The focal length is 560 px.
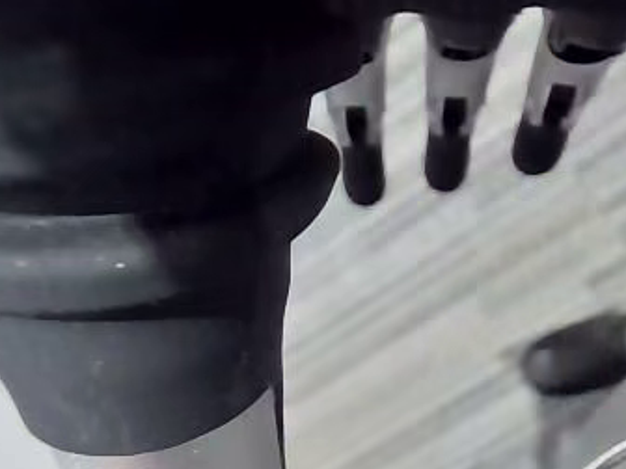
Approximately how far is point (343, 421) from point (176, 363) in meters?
0.59

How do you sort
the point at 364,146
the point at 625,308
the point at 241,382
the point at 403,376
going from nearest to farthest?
the point at 241,382 < the point at 364,146 < the point at 625,308 < the point at 403,376

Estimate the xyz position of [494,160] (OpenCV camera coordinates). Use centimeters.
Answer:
(19.3, -7.8, 57.5)

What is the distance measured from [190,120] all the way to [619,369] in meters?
0.54

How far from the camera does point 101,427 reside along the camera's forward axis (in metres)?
0.07

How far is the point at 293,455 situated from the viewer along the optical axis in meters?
0.64

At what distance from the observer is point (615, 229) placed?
19.95 inches

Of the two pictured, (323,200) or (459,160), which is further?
(459,160)

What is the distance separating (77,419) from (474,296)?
539 millimetres

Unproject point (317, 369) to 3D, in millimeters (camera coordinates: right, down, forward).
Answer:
(7, 154, 640)

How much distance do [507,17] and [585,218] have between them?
19.34 inches

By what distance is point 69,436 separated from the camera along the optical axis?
6.7 centimetres

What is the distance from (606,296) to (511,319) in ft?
0.31

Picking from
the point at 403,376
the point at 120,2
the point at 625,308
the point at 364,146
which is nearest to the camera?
the point at 120,2

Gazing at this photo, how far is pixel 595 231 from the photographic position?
0.52m

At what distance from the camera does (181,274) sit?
5.8 centimetres

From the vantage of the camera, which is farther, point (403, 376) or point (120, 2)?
point (403, 376)

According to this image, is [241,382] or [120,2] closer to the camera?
[120,2]

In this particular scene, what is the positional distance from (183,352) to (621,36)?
0.325ft

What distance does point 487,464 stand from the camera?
53.5 centimetres

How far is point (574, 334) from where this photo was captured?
50.3 cm

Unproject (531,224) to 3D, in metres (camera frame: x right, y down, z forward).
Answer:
(0.224, -0.011, 0.547)

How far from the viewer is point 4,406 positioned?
22.10 inches
